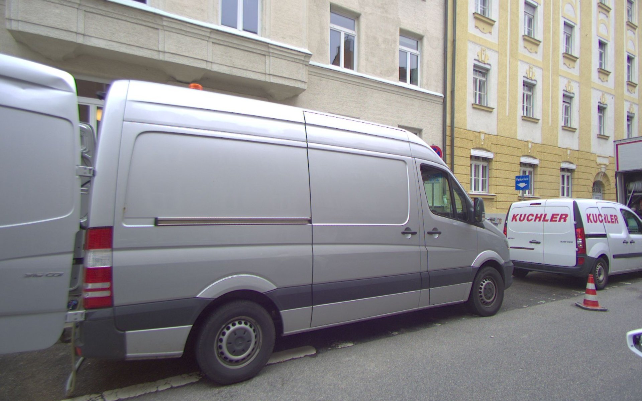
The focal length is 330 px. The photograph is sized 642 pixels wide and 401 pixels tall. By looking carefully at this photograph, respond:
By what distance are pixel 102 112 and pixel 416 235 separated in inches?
133

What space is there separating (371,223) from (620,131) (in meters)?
26.2

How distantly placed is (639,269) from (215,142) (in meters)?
9.99

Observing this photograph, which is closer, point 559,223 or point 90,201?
point 90,201

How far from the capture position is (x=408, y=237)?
3.98 m

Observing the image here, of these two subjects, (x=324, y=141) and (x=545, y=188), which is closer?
(x=324, y=141)

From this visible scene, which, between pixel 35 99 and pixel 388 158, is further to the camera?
pixel 388 158

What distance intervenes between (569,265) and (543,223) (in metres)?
0.92

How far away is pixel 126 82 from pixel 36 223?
1233 millimetres

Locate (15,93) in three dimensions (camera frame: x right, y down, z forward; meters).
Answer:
(-2.15, -0.73, 2.30)

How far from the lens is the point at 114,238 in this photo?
2.47m

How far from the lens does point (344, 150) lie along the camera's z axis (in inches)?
145

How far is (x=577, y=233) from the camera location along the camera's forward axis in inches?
252

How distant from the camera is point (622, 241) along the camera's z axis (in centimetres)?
712

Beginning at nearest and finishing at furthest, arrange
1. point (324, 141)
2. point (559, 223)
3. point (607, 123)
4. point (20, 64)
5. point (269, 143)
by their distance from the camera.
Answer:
point (20, 64)
point (269, 143)
point (324, 141)
point (559, 223)
point (607, 123)

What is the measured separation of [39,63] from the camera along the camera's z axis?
7.88 ft

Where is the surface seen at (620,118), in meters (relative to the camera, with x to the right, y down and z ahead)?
(19.36, -5.30, 21.44)

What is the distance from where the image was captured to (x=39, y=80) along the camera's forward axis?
7.88 feet

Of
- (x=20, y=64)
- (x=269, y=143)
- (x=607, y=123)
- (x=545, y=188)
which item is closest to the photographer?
(x=20, y=64)

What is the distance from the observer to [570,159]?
18463 millimetres

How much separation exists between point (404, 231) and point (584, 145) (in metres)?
21.2

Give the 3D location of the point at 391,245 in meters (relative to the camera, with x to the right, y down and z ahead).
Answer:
(0.79, 0.47, 3.84)

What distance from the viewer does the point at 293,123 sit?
11.3 feet
